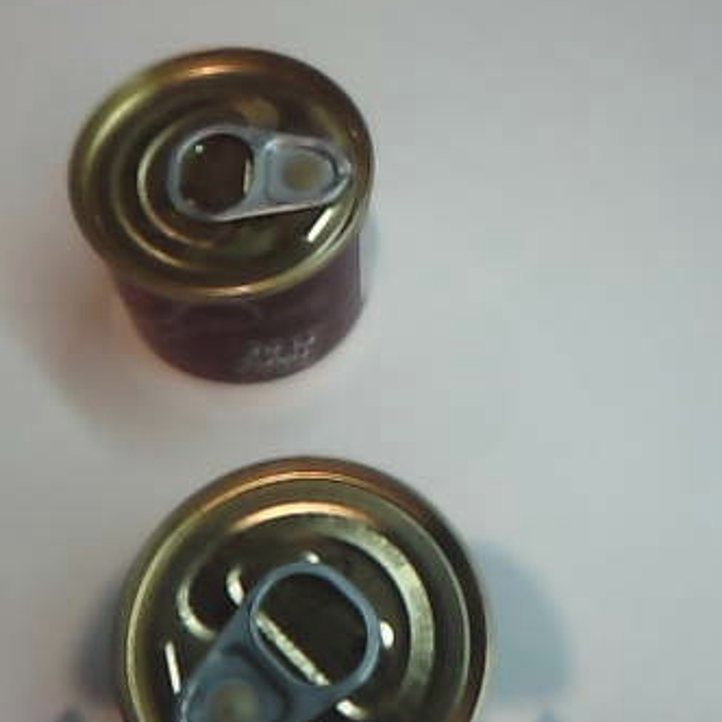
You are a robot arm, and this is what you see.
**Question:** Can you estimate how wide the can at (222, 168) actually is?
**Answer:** roughly 5.3 cm

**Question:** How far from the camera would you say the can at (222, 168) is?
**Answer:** 18.2 cm from the camera.

